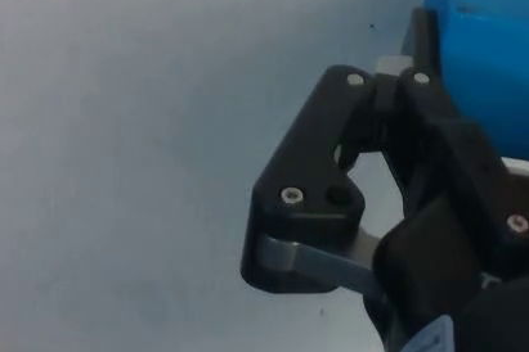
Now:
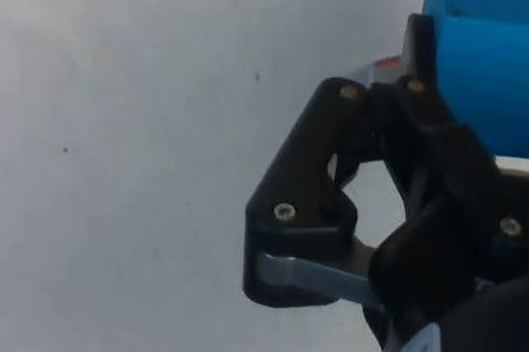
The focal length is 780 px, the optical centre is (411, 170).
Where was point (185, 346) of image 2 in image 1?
[199, 41]
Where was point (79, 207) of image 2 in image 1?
out of view
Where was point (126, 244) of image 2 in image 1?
out of view
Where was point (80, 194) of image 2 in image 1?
out of view
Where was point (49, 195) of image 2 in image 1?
out of view
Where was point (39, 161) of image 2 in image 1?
out of view
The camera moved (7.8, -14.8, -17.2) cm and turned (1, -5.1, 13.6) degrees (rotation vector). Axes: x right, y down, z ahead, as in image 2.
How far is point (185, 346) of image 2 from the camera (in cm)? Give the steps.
Match in image 1: (199, 41)
Lens distortion: small
Without the rotation = (199, 41) rotated by (-1, 5.1, -13.6) degrees = (250, 101)
Parallax in y = 101 − 346 = -245 px
Pixels from centre = 101 − 170 = -69 px
Depth = (focal length × move down − pixels from centre × move ahead) / parallax = (780 × (-14.8) − (-69) × (-17.2)) / (-245) = (-11544 − 1186.8) / (-245) = -12730.8 / (-245) = 52.0 cm
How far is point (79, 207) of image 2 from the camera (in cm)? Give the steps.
Match in image 1: out of view, so can't triangulate
Estimated depth ≈ 44.8 cm
